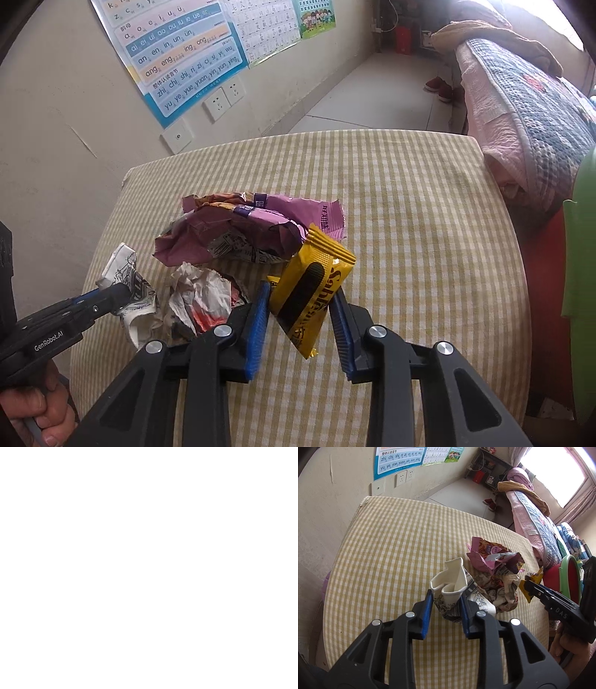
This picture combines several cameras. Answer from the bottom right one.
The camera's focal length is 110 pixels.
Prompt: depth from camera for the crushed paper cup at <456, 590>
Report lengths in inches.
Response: 4.1 inches.

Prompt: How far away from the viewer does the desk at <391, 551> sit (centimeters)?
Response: 17.0 centimeters.

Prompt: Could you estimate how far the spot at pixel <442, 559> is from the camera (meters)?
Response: 0.195 meters.

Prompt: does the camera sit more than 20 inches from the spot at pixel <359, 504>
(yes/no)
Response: No.

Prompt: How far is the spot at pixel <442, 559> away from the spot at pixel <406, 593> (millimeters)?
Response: 81 millimeters.

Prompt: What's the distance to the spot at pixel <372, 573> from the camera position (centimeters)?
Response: 14.4 centimeters.

